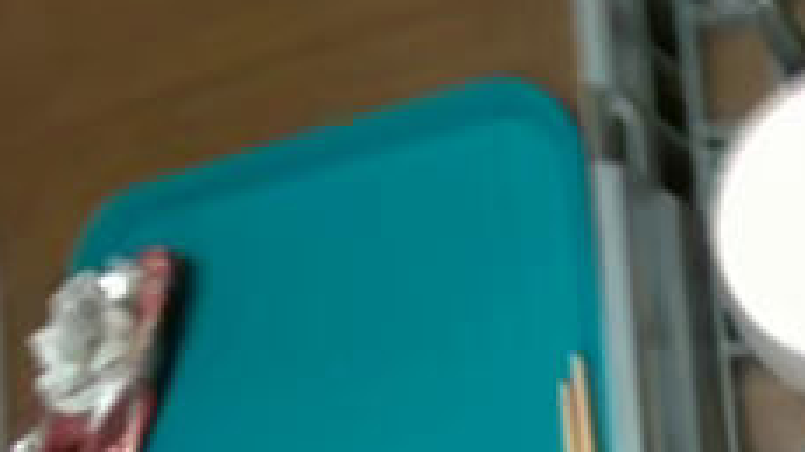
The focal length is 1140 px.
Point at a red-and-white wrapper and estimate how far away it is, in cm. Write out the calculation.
Position in the image: (99, 345)
Edge pixels: (36, 359), (157, 381)
Apparent span = sqrt((157 - 36)^2 + (381 - 359)^2) = 123 px
Physical span: about 6.4 cm
Depth = focal length * physical span / apparent span = 1140 * 6.4 / 123 = 59.3 cm
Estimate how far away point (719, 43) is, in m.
0.47
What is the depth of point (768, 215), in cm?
36.1
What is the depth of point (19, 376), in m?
0.63
